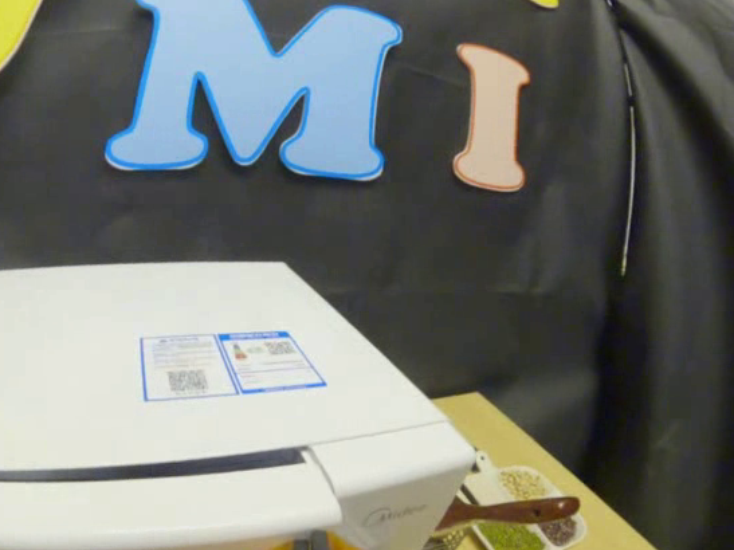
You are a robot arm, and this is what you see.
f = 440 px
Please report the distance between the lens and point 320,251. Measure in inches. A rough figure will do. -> Around 22 in.
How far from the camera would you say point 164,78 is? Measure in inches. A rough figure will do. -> Depth: 16 in.
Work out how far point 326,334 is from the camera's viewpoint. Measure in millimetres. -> I'd estimate 261 mm.
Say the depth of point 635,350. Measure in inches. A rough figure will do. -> The camera is 30 in from point 635,350.
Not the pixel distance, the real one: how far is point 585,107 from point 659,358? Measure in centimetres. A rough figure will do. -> They're about 59 cm apart.
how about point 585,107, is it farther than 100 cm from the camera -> No.
